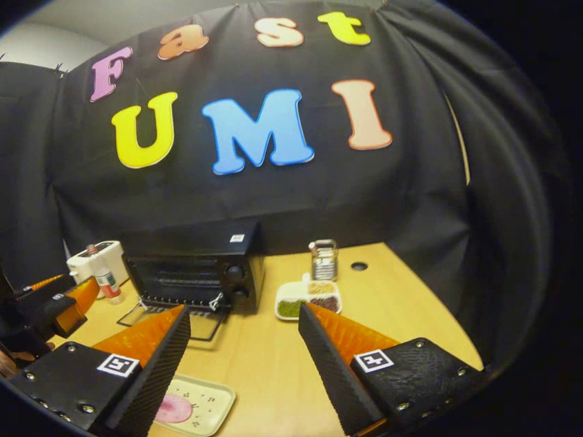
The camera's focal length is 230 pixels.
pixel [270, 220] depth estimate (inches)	29.1
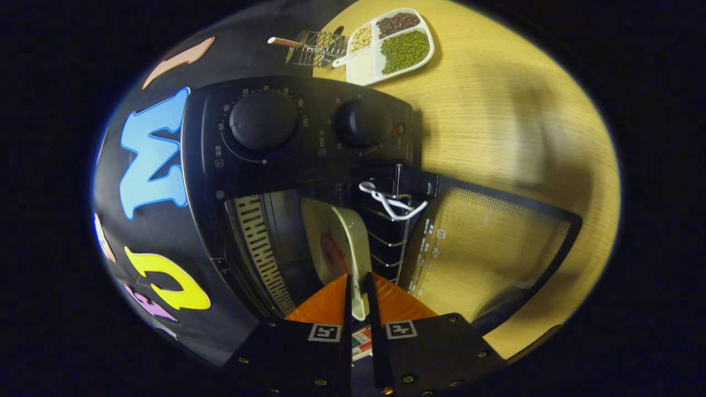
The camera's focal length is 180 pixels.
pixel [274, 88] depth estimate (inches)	3.0
